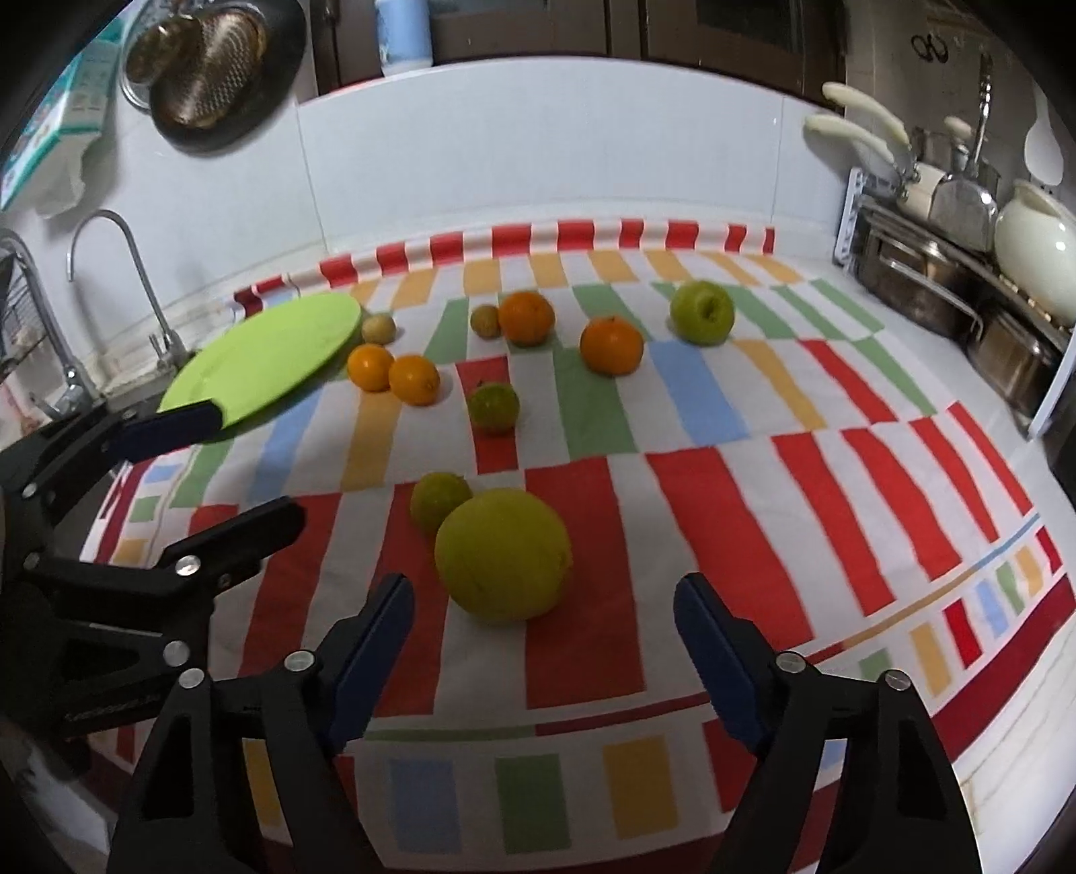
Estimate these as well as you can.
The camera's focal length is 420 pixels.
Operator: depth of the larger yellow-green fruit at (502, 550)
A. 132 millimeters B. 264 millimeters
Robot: A
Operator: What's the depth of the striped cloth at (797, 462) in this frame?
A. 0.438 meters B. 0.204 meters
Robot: B
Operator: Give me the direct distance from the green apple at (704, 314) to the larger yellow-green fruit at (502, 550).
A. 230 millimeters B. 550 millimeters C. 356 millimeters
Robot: A
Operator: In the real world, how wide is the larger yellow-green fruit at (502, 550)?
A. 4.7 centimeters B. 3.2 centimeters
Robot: A
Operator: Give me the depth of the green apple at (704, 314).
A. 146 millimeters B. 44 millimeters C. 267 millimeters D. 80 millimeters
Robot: C
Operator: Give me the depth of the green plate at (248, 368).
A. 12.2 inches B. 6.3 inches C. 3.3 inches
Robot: A
